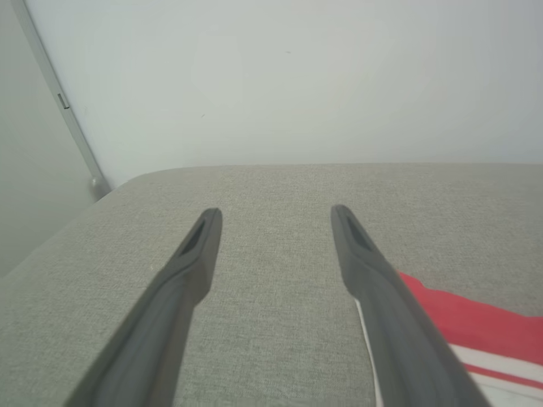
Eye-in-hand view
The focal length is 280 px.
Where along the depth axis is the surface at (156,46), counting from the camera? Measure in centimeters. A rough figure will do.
About 59cm from the camera.

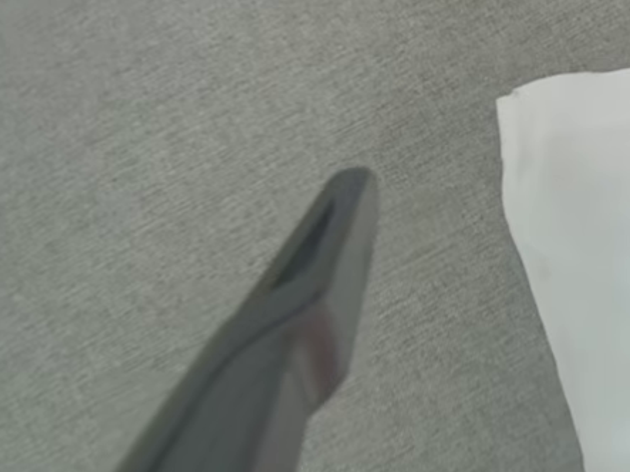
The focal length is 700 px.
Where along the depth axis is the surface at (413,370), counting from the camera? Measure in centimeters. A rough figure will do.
About 20cm from the camera.

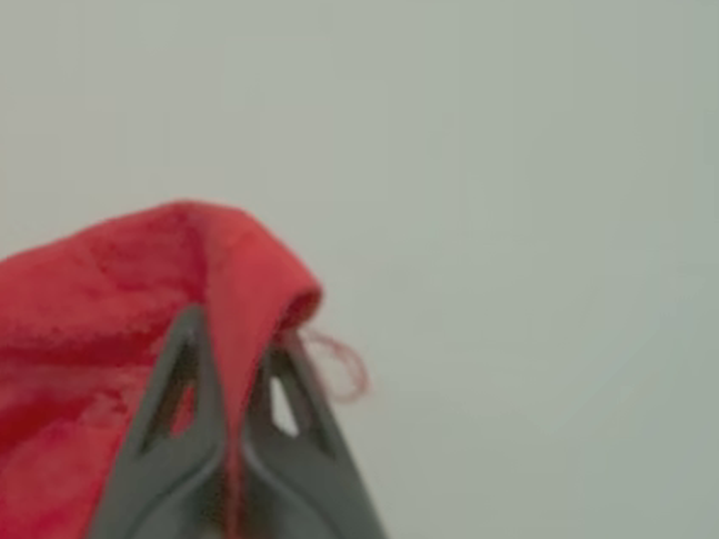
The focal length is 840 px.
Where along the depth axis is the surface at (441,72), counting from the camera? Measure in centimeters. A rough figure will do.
About 32cm from the camera.

